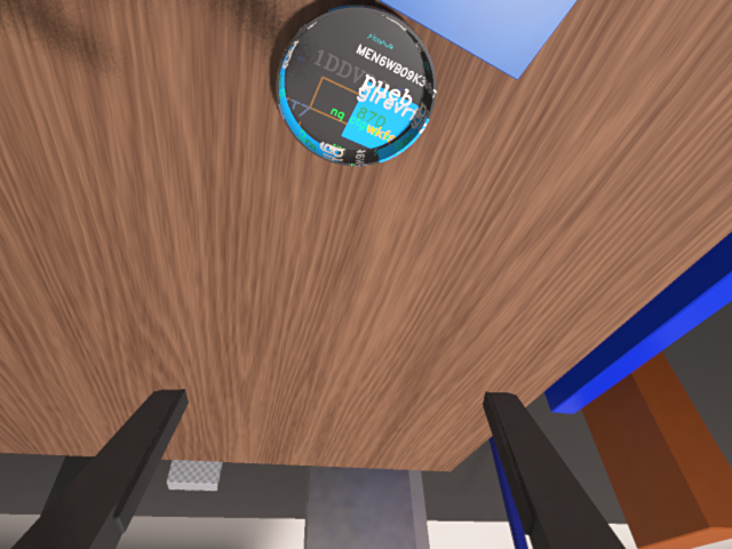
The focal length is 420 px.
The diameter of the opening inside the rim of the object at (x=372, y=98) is 0.074 m.
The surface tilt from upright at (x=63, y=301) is 90°.
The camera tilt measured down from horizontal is 42°.
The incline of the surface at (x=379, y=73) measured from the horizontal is 0°.
